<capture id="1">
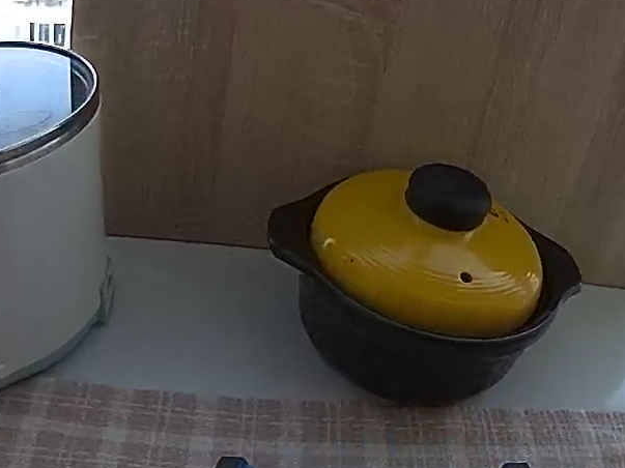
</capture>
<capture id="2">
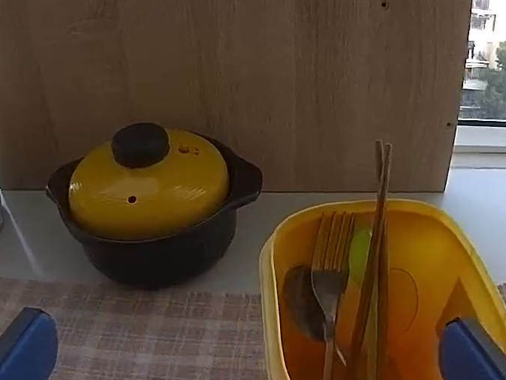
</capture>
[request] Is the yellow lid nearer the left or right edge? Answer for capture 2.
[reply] Left.
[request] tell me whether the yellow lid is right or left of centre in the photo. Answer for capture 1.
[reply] Right.
